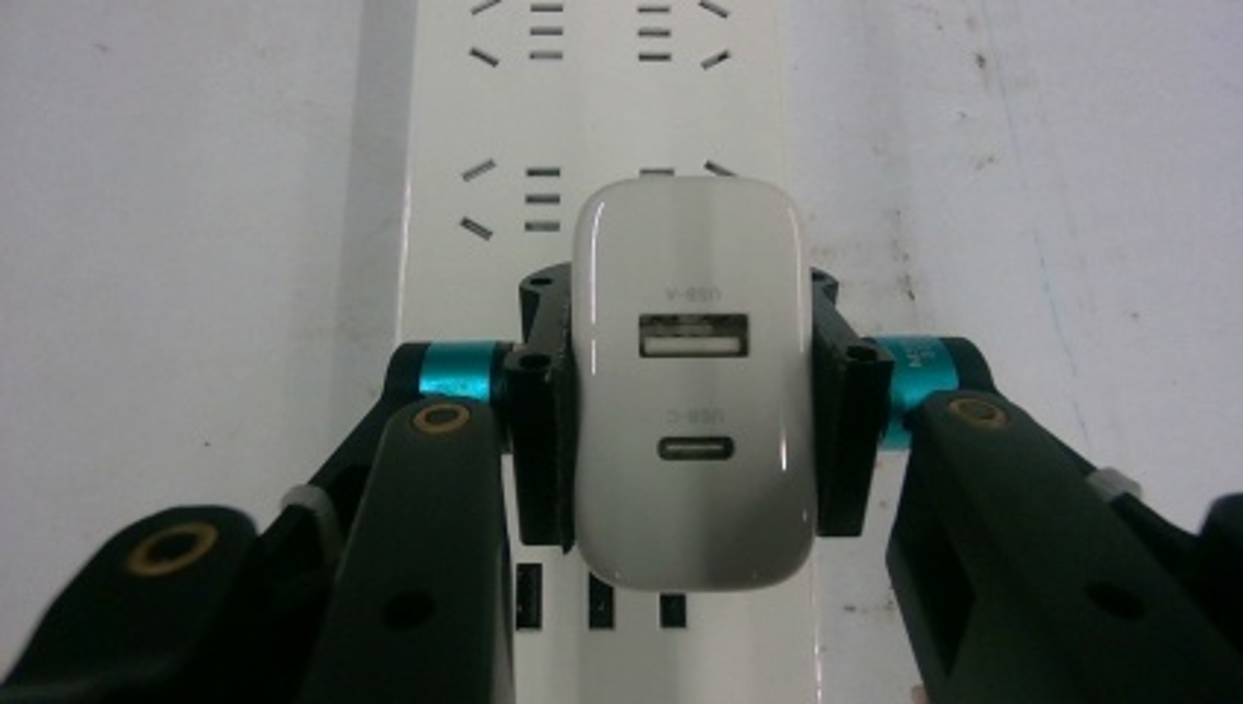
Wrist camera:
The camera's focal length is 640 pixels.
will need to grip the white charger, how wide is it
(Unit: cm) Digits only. 3.2
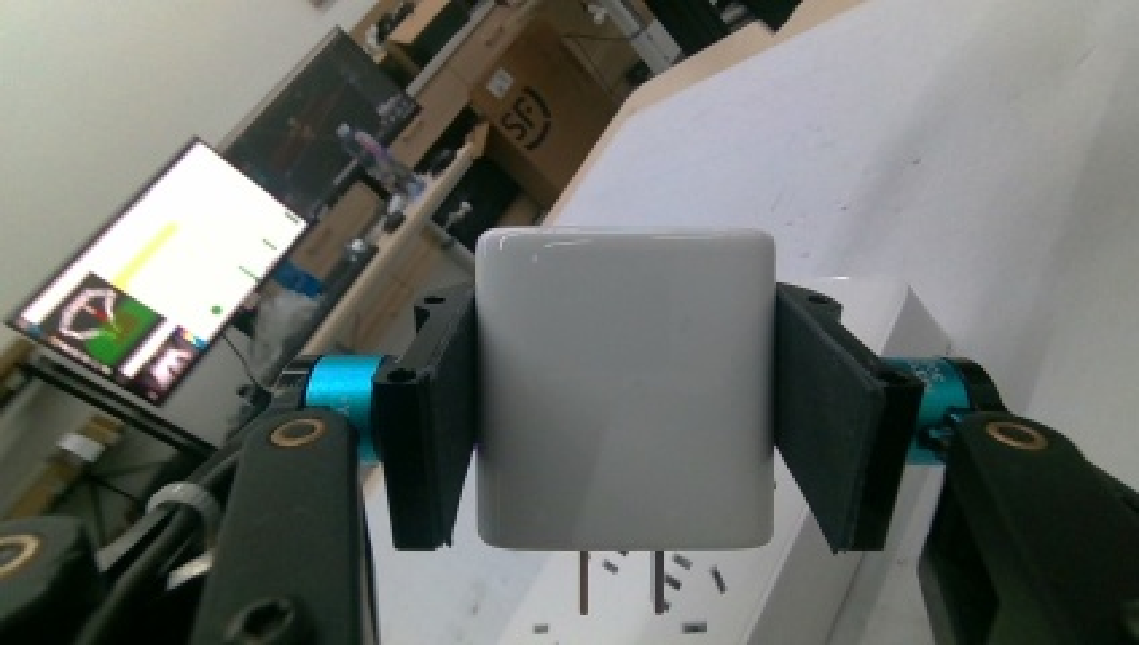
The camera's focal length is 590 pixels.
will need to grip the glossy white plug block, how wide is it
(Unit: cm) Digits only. 4.1
